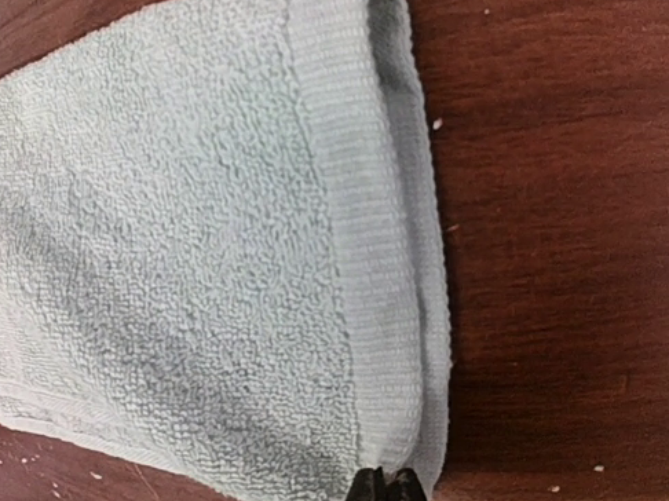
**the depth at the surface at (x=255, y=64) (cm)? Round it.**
9 centimeters

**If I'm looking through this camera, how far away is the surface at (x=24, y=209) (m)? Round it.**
0.13 meters

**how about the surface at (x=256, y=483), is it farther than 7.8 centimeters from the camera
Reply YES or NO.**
YES

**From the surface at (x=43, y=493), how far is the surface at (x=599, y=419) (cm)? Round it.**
25 centimeters

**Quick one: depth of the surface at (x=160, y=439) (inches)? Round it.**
5 inches

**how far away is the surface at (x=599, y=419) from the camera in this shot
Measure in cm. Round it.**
9 centimeters

